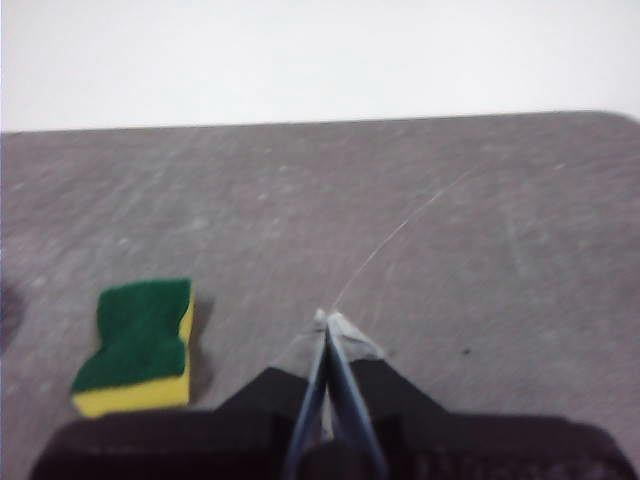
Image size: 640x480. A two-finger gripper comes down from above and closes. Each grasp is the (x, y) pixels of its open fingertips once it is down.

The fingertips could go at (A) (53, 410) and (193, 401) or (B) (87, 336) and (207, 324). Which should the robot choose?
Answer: B

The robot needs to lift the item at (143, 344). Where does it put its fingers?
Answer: [[83, 354], [210, 330]]

